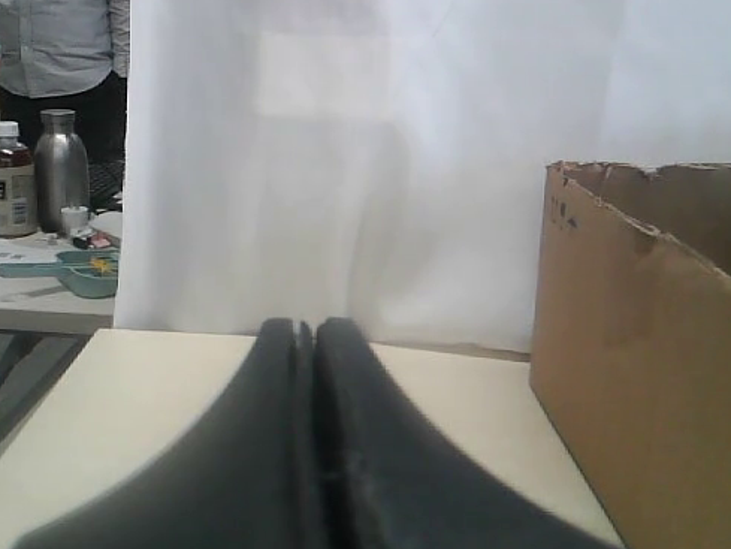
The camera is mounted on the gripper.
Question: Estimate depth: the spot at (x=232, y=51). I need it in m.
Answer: about 0.610 m

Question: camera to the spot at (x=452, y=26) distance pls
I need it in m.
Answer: about 0.605 m

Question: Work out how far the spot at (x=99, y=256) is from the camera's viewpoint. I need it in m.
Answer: about 1.071 m

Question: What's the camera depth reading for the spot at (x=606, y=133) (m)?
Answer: about 0.640 m

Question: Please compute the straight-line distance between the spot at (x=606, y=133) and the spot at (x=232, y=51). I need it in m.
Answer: about 0.328 m

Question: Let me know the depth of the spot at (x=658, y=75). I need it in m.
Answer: about 0.620 m

